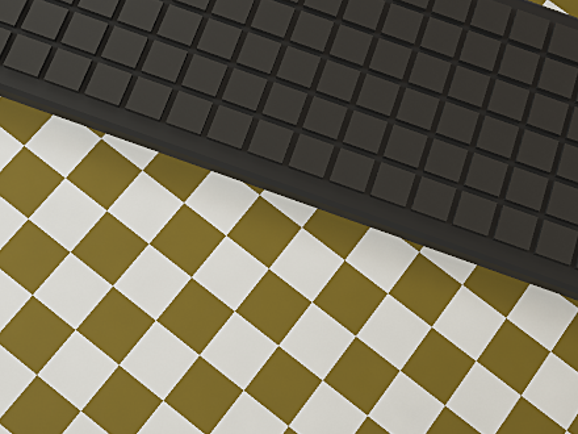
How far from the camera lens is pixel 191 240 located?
0.417 m

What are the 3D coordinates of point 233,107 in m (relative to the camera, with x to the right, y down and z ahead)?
(-0.025, -0.049, 0.420)

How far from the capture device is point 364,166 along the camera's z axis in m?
0.414

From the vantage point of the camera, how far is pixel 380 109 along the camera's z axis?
421 millimetres

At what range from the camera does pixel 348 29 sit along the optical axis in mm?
431

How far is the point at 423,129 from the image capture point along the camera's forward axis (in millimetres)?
422

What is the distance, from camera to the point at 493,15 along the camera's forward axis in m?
0.438

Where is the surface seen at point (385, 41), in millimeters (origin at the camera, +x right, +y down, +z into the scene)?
(44, -81, 430)

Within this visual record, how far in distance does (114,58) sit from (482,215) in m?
0.177

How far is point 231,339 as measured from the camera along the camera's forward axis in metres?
0.406

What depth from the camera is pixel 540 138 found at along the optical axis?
0.423 meters
